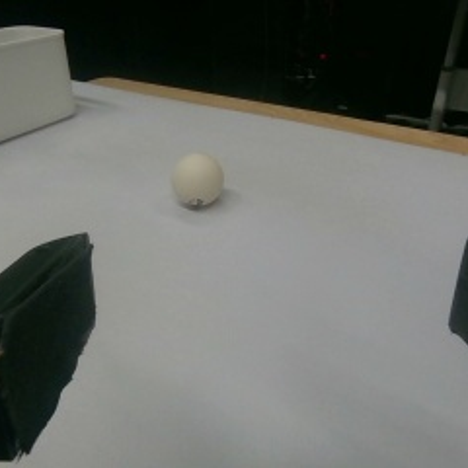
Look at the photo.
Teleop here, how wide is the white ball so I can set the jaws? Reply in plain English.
Width-wise, the white ball comes in at 0.04 m.
